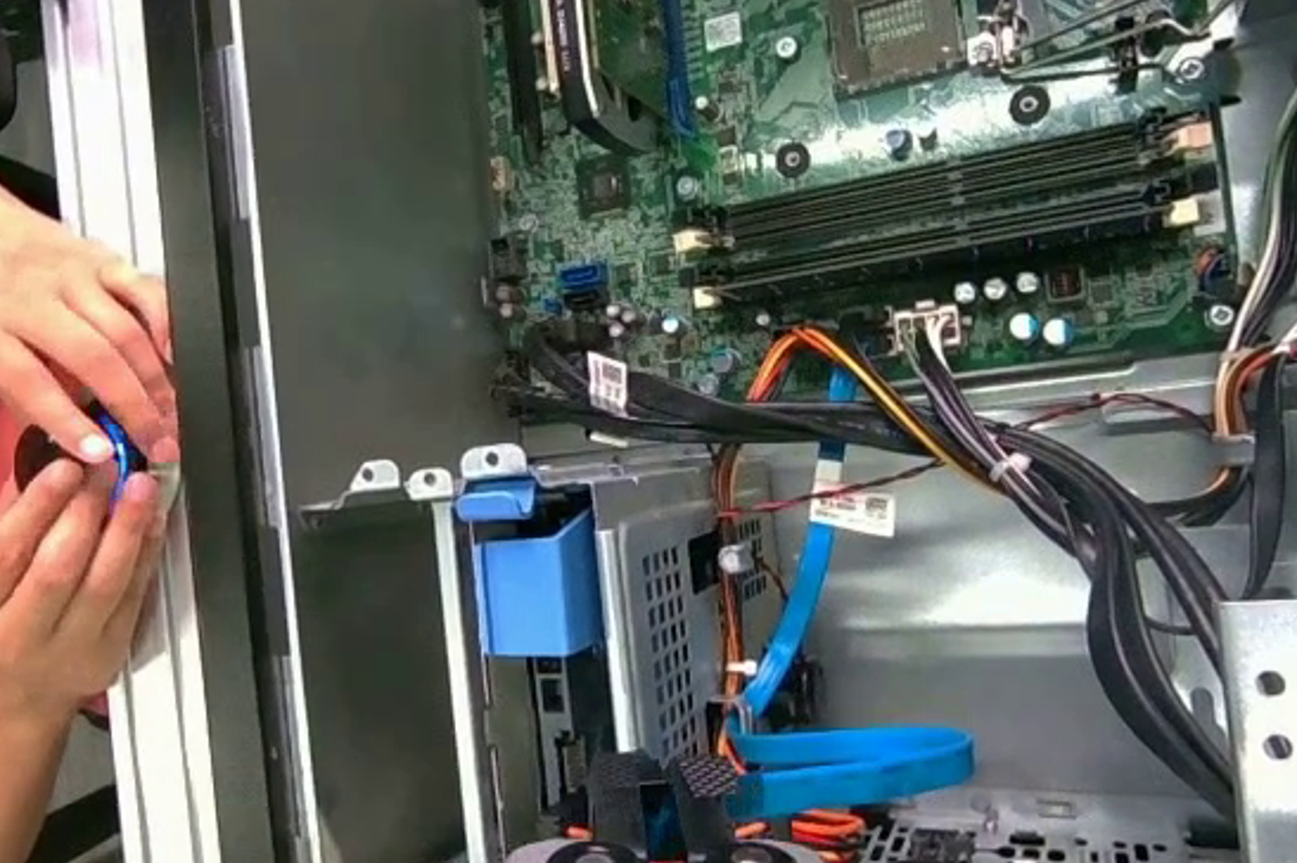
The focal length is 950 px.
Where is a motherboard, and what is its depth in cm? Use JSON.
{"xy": [852, 93], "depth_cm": 31.3}
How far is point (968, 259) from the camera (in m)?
0.290
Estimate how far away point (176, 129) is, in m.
0.233
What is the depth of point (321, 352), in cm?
25.7
